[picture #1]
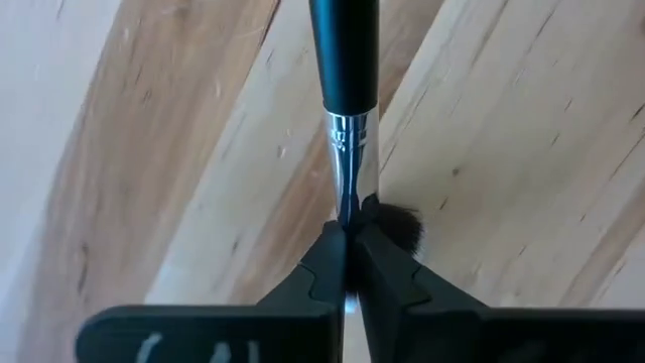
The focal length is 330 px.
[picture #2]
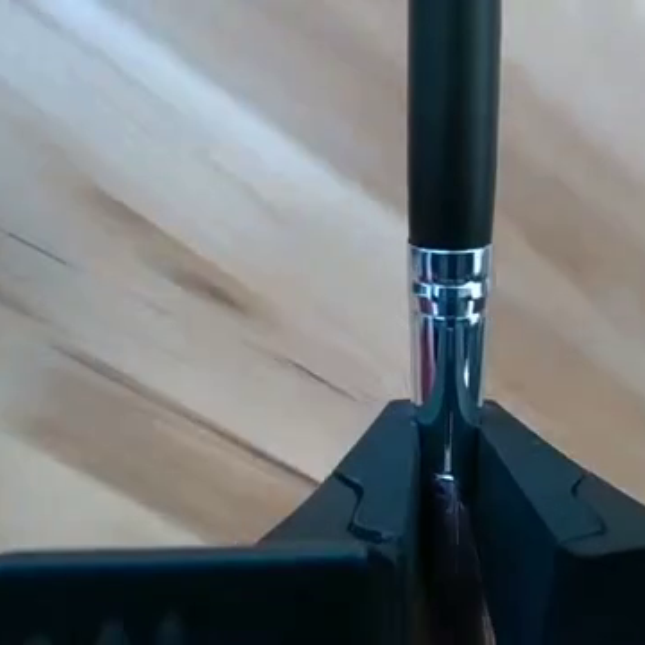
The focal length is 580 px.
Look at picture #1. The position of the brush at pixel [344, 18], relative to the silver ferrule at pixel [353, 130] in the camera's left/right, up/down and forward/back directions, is 0.003 metres to the left, 0.017 metres up and 0.014 metres back.
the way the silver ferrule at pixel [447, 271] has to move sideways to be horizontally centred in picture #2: left.
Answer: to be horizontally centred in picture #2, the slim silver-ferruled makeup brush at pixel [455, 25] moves left.
